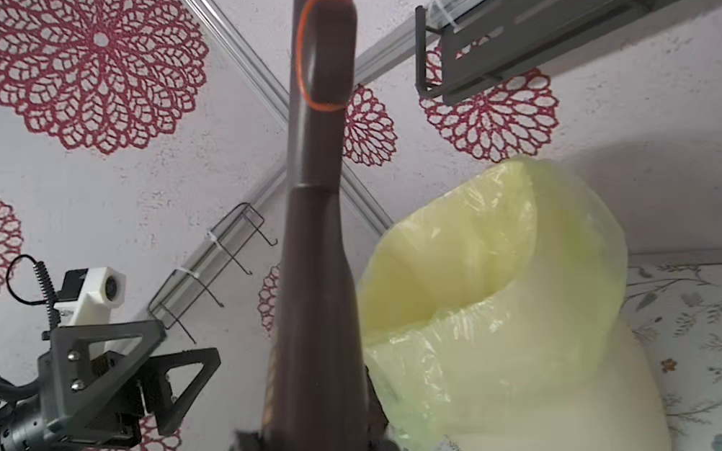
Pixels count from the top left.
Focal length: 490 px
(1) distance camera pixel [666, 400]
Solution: 54.4 cm
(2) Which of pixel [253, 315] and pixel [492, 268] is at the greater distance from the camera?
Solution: Pixel [253, 315]
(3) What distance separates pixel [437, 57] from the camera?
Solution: 63.8 cm
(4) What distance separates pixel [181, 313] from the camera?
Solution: 80.3 cm
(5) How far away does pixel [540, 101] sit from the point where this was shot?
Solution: 65.6 cm
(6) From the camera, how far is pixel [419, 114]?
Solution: 79.1 cm
